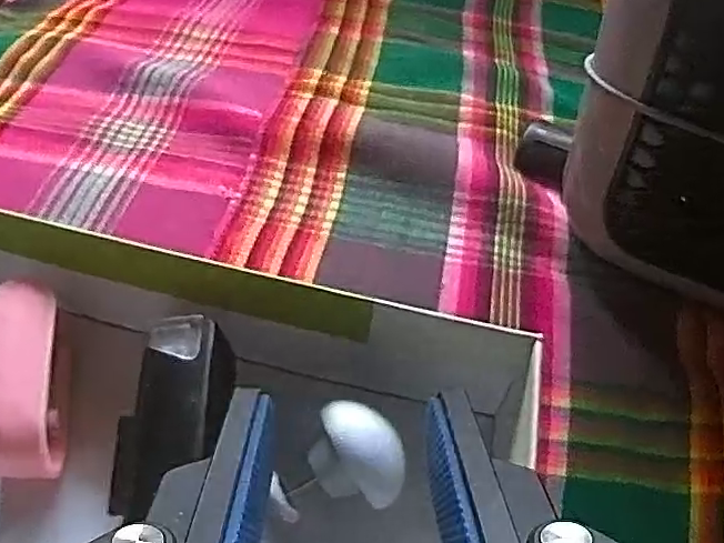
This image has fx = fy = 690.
For the pink holder at (23,368) to be centred across the width of the image, it must move to the right.
The white knob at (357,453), compared to the pink holder at (23,368), appears on the right side in the image.
Toward the white knob, the pink holder at (23,368) must move in the image in this vertical direction: down.
